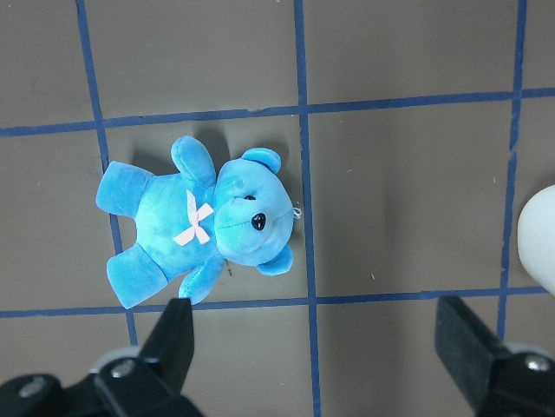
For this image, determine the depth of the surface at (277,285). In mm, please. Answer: roughly 490 millimeters
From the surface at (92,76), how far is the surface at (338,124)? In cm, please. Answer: roughly 28.6 centimeters
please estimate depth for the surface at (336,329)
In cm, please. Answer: roughly 49.6 centimeters
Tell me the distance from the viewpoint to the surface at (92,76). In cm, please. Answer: roughly 45.7 centimeters
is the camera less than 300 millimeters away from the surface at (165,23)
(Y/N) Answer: N
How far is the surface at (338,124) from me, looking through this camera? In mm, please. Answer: roughly 457 millimeters
